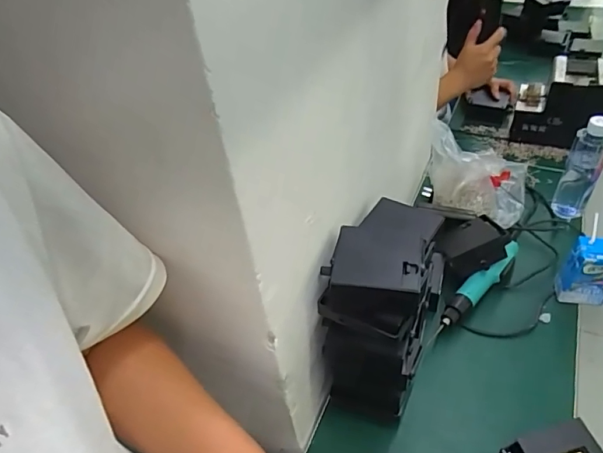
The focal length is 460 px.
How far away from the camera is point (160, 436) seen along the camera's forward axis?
362mm

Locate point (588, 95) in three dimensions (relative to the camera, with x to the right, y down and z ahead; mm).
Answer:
(587, -266, 932)

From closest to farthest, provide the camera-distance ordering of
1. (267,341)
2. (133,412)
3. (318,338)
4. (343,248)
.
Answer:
(133,412), (267,341), (343,248), (318,338)

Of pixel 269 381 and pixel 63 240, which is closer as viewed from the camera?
pixel 63 240

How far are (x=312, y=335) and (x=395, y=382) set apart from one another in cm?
10.5

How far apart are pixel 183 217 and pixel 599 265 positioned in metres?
0.566

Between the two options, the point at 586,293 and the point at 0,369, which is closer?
the point at 0,369

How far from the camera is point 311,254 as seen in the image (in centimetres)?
45.8

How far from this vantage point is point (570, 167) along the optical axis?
0.799 metres

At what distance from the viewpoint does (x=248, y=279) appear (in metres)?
0.363

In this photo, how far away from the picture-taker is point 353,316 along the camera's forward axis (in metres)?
0.460

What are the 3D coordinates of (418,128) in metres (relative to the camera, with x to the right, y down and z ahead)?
(0.201, -0.165, 0.791)

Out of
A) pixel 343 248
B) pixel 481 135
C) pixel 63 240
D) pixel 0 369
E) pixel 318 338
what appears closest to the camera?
pixel 0 369

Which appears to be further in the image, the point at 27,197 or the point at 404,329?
the point at 404,329

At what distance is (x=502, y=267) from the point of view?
0.700m

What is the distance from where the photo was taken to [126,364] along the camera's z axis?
0.384 meters

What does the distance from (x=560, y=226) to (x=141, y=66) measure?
751mm

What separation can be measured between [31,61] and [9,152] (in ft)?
0.395

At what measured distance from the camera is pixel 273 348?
42.4cm

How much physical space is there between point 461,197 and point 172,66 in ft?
2.108

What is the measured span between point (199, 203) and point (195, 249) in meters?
0.049

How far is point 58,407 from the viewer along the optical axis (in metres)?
0.231

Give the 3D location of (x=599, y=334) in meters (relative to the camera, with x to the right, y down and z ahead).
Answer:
(0.429, 0.156, 0.633)
